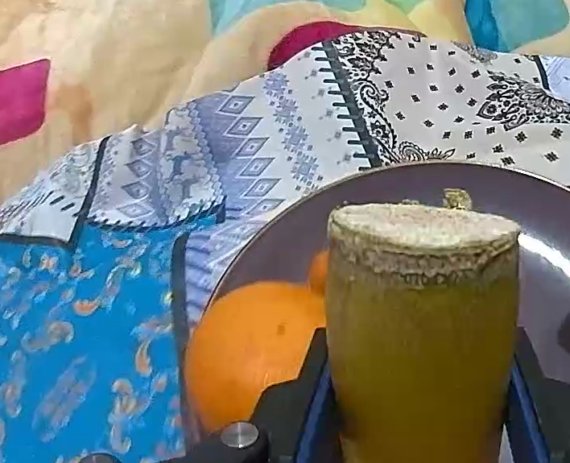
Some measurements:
Query: In this picture, how far from the camera is the spot at 140,382?
Result: 20.6 cm.
Query: In this image, is the spot at 346,375 over 20 cm away from the camera? True or false?
Result: False.
Query: What's the z-distance of the spot at 455,424 from the camera?
Result: 8.5 cm.
Query: What's the as-the-crow-flies distance from the spot at 504,196 to the spot at 220,158?
Result: 22.0 cm.
Query: Is the distance from the camera to the spot at 350,74 smaller than the distance from the camera to the spot at 504,196? True or false?
Result: False.
Query: How far is the spot at 235,115 from me, looking through this camera?
Result: 36.5 cm.
Query: Could you tell me how far apart the spot at 346,375 and the spot at 455,424 really are?
Result: 2.3 cm.
Query: the depth at the spot at 220,158?
Result: 36.7 cm.
